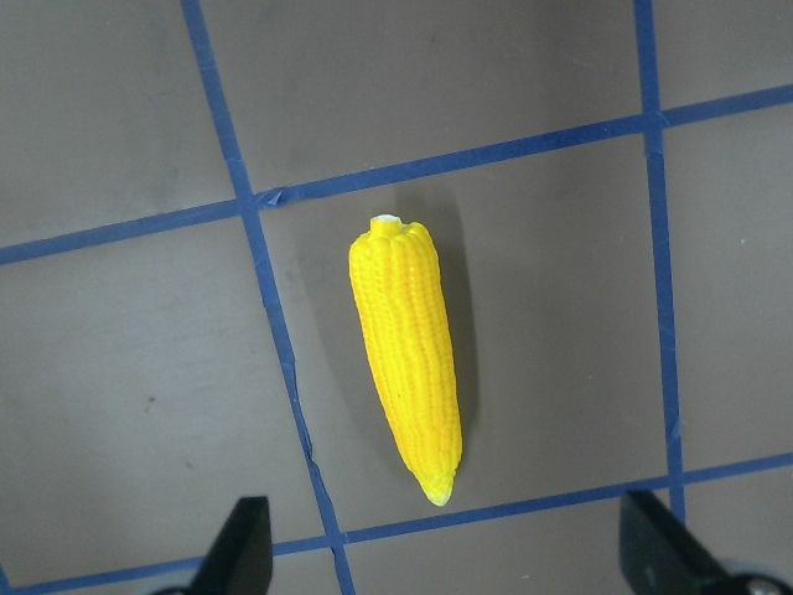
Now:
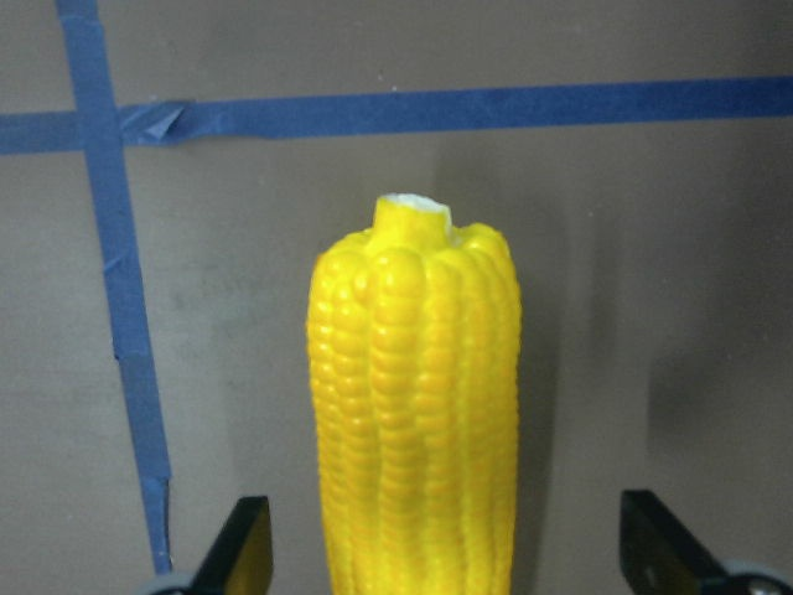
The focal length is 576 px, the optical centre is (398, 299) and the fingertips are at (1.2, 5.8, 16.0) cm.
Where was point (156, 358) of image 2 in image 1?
[282, 304]
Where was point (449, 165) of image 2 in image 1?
[401, 197]
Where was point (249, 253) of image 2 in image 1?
[318, 249]
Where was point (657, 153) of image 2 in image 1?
[494, 176]
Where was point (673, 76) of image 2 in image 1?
[494, 142]
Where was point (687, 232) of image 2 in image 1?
[514, 209]
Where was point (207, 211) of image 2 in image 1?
[298, 234]
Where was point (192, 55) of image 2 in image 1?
[283, 167]
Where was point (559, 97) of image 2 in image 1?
[444, 159]
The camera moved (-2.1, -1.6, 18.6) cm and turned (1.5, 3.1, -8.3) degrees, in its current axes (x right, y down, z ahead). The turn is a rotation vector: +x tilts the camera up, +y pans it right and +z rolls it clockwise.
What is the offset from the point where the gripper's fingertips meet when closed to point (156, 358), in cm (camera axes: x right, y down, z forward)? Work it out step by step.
In image 1: (282, 304)
Lens distortion: small
With the camera's turn undone = (282, 304) rotated by (-1.5, -3.1, 8.3) degrees = (249, 300)
Shift in x = 249 − 156 = 93 px
Pixels from centre = 249 − 398 = -149 px
Depth = (focal length × move right − pixels from centre × move ahead) ÷ shift = (576 × (-2.1) − (-149) × 18.6) ÷ 93 = (-1209.6 − (-2771.4)) ÷ 93 = 1561.8 ÷ 93 = 16.8 cm
Right of the camera = (x − centre x) × depth ÷ focal length = (156 − 398) × 16.8 ÷ 576 = -7.1 cm
Down from the camera = (y − centre y) × depth ÷ focal length = (358 − 299) × 16.8 ÷ 576 = 1.7 cm
Offset = (right, down, depth) − fingertips = (-7.1, 1.7, 16.8) − (1.2, 5.8, 16.0) = (-8.3, -4.1, 0.8) cm
Would closing now pinch that exact spot? no
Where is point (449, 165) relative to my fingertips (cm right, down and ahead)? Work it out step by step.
In image 1: (401, 197)
Lens distortion: small
With the camera's turn undone = (401, 197) rotated by (-1.5, -3.1, 8.3) degrees = (384, 212)
Shift in x = 384 − 449 = -65 px
Pixels from centre = 384 − 398 = -14 px
Depth = (focal length × move right − pixels from centre × move ahead) ÷ shift = (576 × (-2.1) − (-14) × 18.6) ÷ (-65) = (-1209.6 − (-260.4)) ÷ (-65) = -949.2 ÷ (-65) = 14.6 cm
Right of the camera = (x − centre x) × depth ÷ focal length = (449 − 398) × 14.6 ÷ 576 = 1.3 cm
Down from the camera = (y − centre y) × depth ÷ focal length = (165 − 299) × 14.6 ÷ 576 = -3.4 cm
Offset = (right, down, depth) − fingertips = (1.3, -3.4, 14.6) − (1.2, 5.8, 16.0) = (0.1, -9.2, -1.4) cm
Would closing now pinch that exact spot? no
